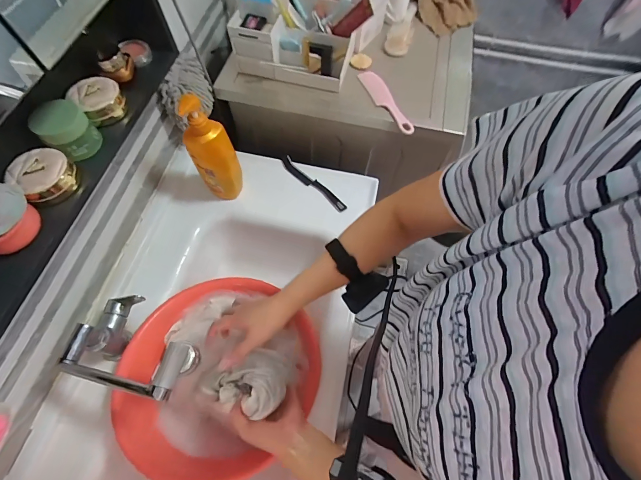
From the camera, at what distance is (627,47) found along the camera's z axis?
164.9 cm

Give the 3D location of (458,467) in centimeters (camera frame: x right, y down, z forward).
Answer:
(10.9, 18.0, 24.9)

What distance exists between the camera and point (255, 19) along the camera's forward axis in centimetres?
67.1

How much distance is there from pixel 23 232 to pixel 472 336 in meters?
0.513

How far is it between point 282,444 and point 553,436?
35.7 centimetres

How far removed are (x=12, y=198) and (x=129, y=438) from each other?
0.394 meters

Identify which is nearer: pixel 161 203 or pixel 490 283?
pixel 490 283

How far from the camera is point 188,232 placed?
2.455ft

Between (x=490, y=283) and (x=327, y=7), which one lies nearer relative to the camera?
(x=490, y=283)

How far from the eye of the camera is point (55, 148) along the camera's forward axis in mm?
416

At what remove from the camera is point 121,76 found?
1.592ft

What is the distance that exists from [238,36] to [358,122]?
0.313 meters

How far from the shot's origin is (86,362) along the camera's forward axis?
585 mm

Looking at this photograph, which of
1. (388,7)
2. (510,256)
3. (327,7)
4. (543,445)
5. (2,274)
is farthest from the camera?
(388,7)

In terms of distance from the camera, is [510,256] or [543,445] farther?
[510,256]

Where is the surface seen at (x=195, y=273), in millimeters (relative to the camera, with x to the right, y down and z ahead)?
(-306, 83, 774)

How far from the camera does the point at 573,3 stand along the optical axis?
1529 millimetres

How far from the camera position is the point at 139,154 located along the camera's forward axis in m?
0.665

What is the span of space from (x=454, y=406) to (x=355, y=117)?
631 millimetres

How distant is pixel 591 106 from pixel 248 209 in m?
0.659

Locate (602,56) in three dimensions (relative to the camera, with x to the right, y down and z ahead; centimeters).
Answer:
(151.4, -98.7, 169.5)

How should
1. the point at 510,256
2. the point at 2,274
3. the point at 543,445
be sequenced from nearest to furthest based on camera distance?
the point at 543,445
the point at 510,256
the point at 2,274

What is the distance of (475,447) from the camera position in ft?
0.781
